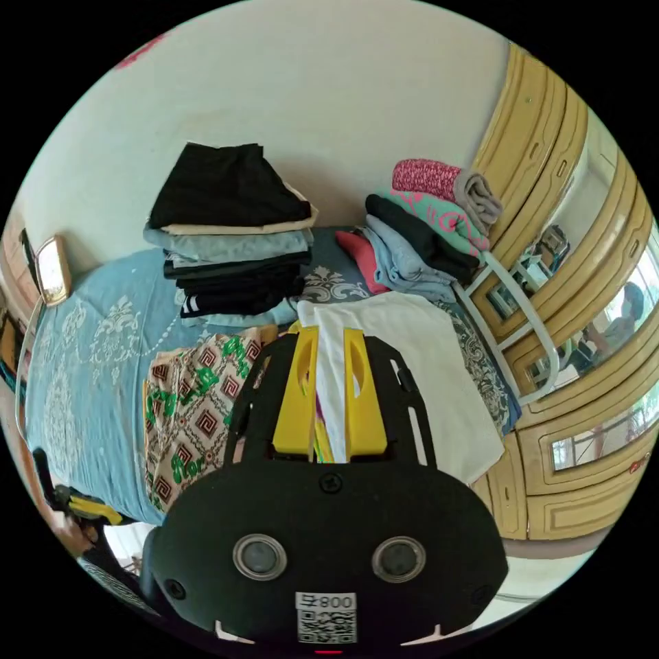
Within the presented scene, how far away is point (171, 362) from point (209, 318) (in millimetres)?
176

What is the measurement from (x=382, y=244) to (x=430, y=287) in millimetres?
261

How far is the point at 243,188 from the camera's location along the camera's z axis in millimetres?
362

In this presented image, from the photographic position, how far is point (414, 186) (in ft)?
1.765

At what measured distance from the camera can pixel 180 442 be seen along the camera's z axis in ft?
1.002

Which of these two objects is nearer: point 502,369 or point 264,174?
point 264,174

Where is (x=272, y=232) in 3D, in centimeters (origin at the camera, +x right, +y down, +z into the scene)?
(-13.9, -23.7, 39.4)

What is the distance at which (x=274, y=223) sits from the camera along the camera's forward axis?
396mm

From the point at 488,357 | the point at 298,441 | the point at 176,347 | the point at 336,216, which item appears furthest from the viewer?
the point at 336,216

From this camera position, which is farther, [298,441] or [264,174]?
[264,174]

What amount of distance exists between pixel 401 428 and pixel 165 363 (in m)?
0.545

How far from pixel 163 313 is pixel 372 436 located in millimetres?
757

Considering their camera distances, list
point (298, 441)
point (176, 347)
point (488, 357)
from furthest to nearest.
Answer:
point (488, 357)
point (176, 347)
point (298, 441)

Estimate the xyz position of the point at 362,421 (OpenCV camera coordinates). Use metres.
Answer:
(0.011, 0.033, 0.067)

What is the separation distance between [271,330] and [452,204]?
25.98 inches

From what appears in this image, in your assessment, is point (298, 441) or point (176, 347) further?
point (176, 347)

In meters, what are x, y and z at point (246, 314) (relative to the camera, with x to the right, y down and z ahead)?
(-0.256, -0.062, 0.531)

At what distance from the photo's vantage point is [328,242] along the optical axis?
83.1 cm

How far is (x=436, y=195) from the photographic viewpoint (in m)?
0.479

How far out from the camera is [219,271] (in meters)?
0.421

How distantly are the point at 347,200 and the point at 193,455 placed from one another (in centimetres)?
110.7

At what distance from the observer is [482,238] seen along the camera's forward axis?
528mm

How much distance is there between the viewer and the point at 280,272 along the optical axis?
511 mm
